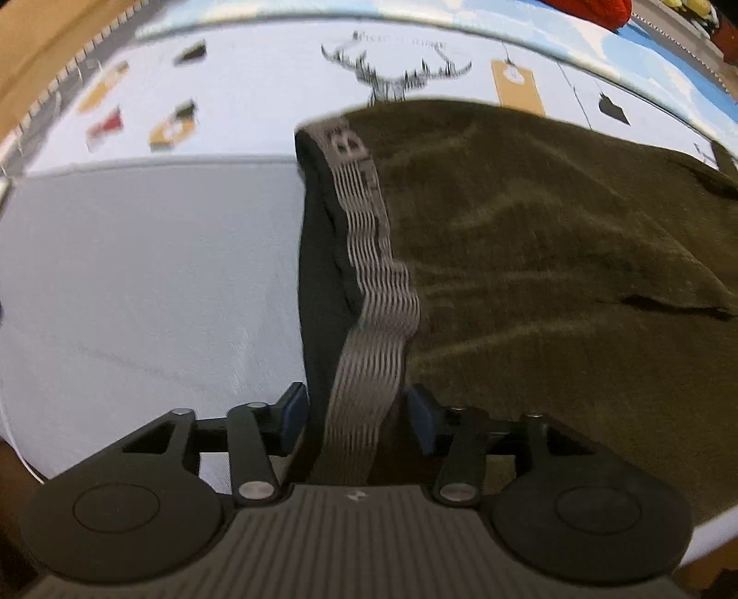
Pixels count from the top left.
which farther the plain grey panel at (147, 257) vs the pale printed bedsheet at (258, 106): pale printed bedsheet
nearer item, pixel (268, 344) vs pixel (266, 94): pixel (268, 344)
the plain grey panel at (147, 257) to the pale printed bedsheet at (258, 106) straight line (millimetres): 191
pixel (268, 344) distance from pixel (111, 414) (millimetres): 148
distant one of pixel (601, 105), pixel (187, 229): pixel (601, 105)
pixel (121, 132) distance to camera (millimetres): 302
pixel (601, 105) distance from pixel (187, 229) (millimetres): 535
more distant: pixel (126, 171) or pixel (111, 414): pixel (126, 171)
